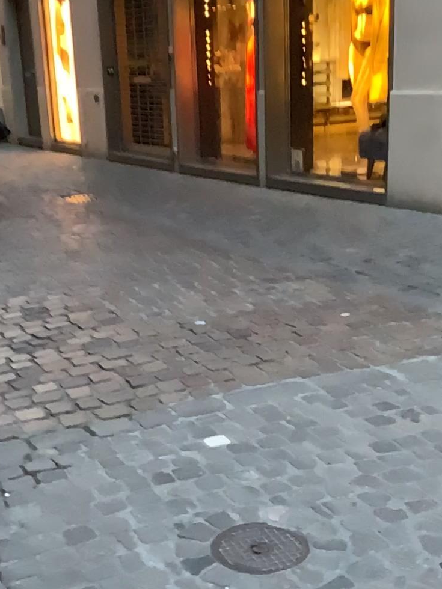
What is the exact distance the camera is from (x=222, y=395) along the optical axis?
3.58 meters

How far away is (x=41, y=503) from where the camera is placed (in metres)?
2.78

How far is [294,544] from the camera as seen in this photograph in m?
2.48

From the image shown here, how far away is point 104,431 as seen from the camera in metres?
3.29

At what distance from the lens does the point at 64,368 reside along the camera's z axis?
3981 millimetres

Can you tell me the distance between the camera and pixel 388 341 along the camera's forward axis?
4.15 m

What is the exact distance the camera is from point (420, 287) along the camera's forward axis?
5042 millimetres

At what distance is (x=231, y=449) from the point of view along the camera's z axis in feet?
10.1

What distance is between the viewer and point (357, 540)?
2482mm
